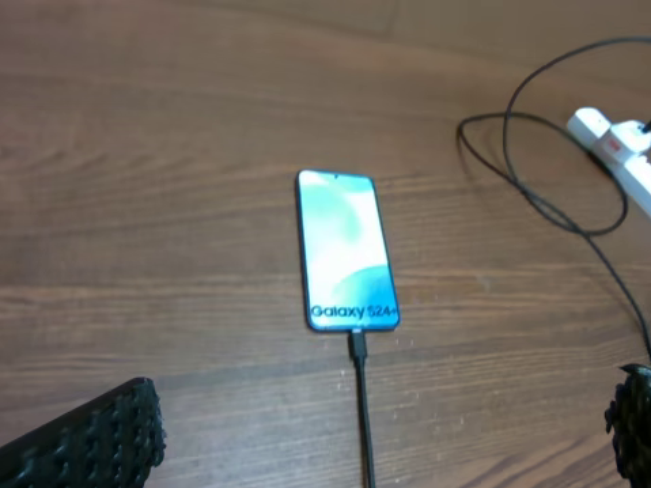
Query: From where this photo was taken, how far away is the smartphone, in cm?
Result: approx. 36.8 cm
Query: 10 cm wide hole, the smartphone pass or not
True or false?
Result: true
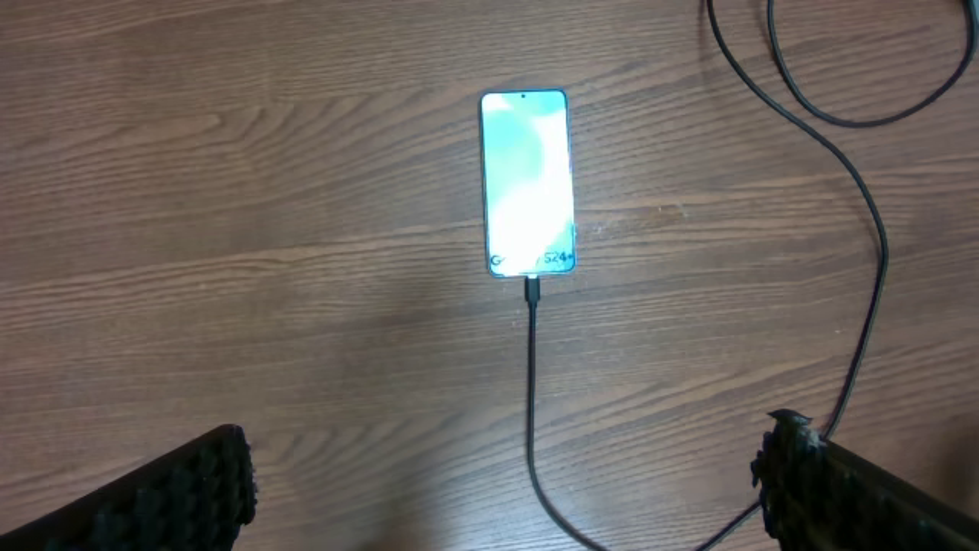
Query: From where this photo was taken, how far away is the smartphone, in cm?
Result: approx. 42.3 cm
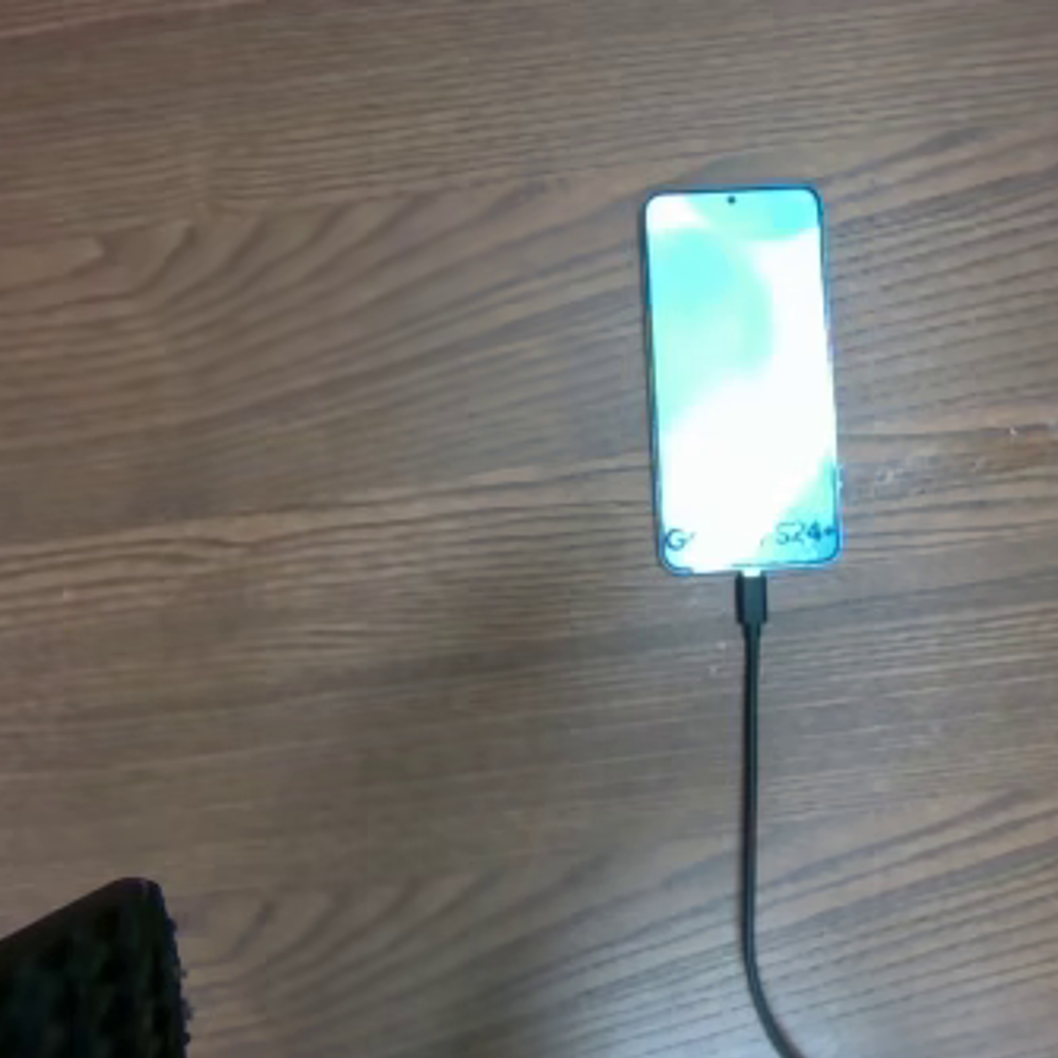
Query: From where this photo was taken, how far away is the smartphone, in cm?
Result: approx. 42.5 cm
